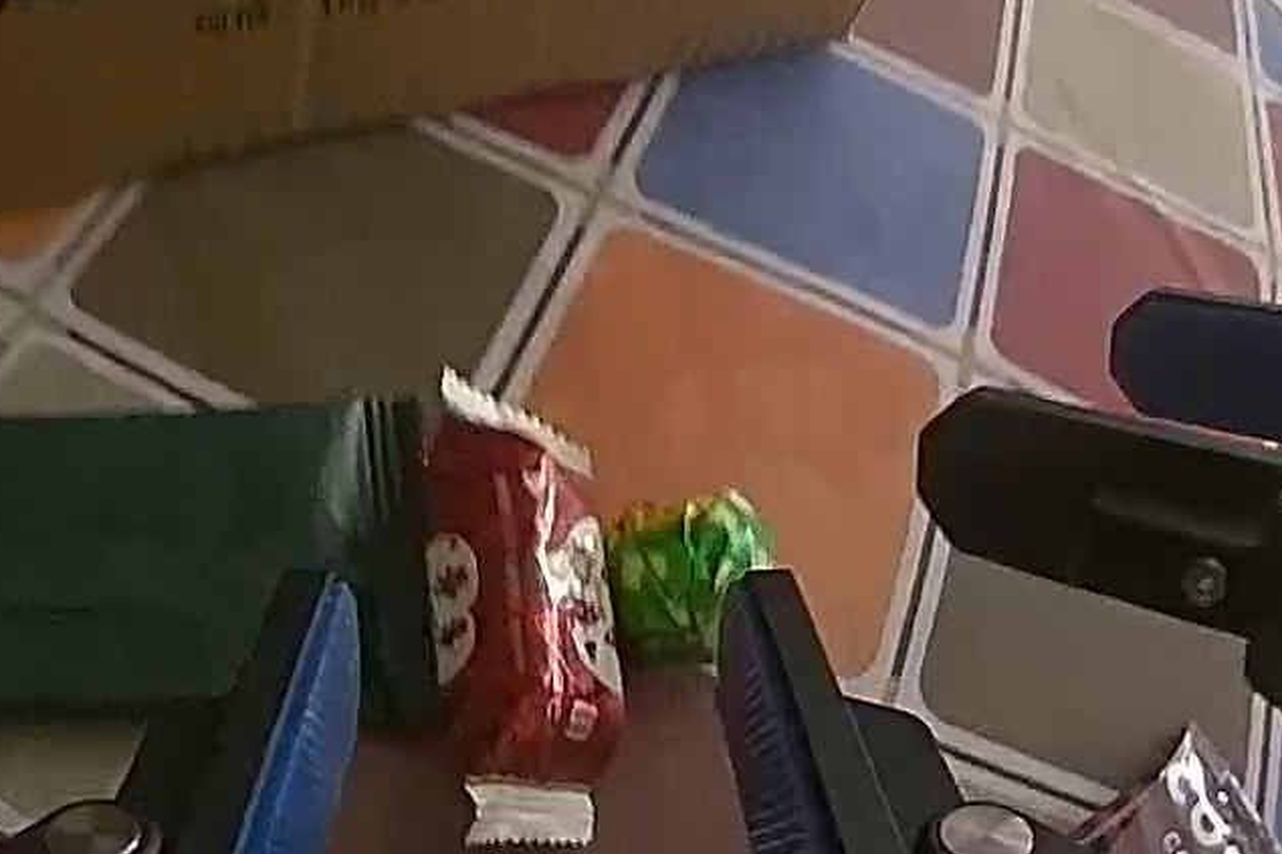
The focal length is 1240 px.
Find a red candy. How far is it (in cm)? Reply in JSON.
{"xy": [523, 596], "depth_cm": 15.6}
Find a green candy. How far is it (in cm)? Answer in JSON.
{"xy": [689, 550], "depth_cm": 16.6}
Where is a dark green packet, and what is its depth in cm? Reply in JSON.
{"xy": [91, 550], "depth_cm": 16.3}
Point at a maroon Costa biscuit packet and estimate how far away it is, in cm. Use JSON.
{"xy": [1204, 826], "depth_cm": 16.6}
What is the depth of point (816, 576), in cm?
19.2
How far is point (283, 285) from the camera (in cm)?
20.7
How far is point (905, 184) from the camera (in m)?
0.252
